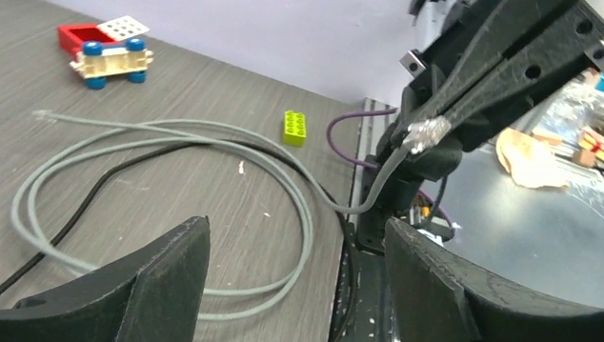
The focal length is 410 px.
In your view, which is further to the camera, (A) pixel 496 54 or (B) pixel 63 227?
(B) pixel 63 227

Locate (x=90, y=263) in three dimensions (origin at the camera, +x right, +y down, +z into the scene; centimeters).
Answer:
(-19.8, 8.6, 38.1)

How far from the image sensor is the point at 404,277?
4.65 inches

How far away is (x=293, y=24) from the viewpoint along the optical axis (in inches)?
29.00

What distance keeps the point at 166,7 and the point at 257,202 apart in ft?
1.542

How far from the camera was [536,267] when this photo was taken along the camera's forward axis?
1.816ft

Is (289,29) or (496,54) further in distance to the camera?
(289,29)

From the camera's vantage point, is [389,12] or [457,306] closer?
[457,306]

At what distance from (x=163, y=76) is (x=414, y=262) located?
650mm

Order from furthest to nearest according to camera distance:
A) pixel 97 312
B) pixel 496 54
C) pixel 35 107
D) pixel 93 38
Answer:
pixel 93 38
pixel 35 107
pixel 496 54
pixel 97 312

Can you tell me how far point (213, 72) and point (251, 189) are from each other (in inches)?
11.89

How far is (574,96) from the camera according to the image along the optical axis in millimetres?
1007

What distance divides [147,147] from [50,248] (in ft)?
0.671

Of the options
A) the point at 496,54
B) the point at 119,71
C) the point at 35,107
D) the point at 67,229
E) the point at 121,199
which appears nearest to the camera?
the point at 496,54

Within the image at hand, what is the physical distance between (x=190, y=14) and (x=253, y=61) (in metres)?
0.142

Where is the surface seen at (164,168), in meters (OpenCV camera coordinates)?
(-0.170, -0.003, 0.509)

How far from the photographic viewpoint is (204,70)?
0.731 metres

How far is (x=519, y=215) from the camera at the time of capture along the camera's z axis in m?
0.639

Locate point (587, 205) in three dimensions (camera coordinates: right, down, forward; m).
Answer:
(0.508, 0.061, 0.725)

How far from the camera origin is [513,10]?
0.214 metres

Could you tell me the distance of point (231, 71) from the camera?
754 millimetres

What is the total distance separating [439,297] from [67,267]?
1.225 ft

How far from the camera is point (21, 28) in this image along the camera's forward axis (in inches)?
26.51
